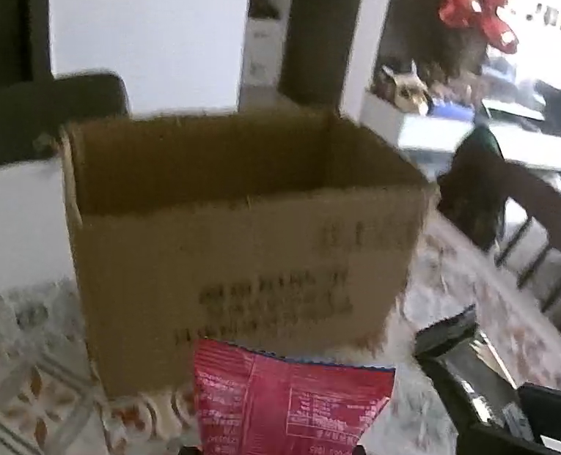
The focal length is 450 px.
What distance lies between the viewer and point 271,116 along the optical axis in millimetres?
373

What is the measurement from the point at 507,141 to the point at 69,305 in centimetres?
298.6

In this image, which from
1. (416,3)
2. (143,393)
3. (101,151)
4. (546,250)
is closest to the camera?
(143,393)

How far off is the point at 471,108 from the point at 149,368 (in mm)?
2656

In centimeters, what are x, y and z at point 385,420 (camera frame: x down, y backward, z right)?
(13.9, -30.3, 7.9)

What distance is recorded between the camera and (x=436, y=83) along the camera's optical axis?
2.522 metres

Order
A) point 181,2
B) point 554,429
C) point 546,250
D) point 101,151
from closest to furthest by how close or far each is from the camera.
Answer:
point 554,429, point 101,151, point 546,250, point 181,2

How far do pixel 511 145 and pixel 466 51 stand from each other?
2.395 ft

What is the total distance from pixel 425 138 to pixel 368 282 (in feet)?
7.526

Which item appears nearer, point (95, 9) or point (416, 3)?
point (95, 9)

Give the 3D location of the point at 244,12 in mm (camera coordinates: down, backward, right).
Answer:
(-706, -1338, -107)

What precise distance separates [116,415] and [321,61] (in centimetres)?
310.9

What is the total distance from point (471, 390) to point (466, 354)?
0.046ft

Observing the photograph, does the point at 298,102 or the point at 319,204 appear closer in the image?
the point at 319,204

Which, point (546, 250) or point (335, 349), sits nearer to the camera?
point (335, 349)

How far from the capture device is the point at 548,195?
0.614 metres

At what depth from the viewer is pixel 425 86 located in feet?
7.828

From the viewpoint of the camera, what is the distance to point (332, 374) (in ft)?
0.385

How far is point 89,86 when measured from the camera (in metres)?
0.633

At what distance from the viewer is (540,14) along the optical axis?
8.441 ft

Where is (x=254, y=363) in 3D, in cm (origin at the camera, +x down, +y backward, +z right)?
(3.7, -11.8, -0.7)

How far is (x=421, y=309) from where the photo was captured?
0.418m

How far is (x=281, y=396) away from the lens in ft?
0.363
